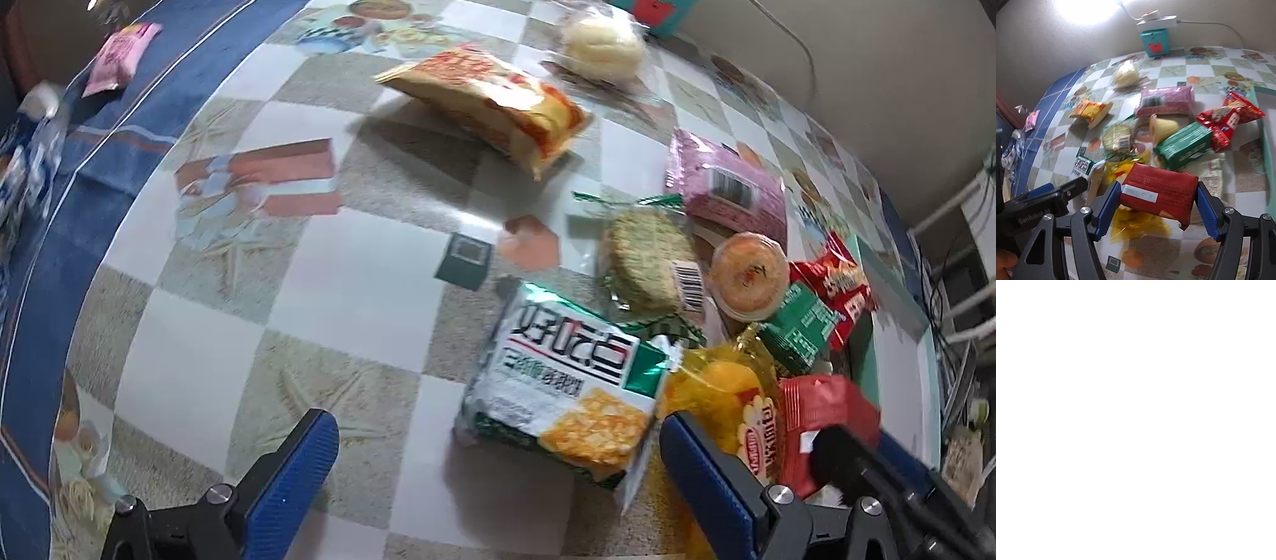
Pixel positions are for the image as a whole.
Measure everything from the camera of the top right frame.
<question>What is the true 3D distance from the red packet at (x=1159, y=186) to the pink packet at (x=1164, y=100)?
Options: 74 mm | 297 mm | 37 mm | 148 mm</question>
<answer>148 mm</answer>
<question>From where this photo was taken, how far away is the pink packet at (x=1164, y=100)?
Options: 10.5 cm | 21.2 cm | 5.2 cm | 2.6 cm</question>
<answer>21.2 cm</answer>
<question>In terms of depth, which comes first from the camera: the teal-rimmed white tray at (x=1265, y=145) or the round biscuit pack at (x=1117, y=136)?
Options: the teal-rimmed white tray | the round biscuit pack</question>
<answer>the teal-rimmed white tray</answer>
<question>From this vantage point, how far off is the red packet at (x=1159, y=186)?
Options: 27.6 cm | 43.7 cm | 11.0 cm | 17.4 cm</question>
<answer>11.0 cm</answer>
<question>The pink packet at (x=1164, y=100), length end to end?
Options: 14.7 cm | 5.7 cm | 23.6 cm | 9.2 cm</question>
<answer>9.2 cm</answer>
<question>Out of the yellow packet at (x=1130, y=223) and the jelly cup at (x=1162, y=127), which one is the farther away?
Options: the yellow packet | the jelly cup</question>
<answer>the jelly cup</answer>
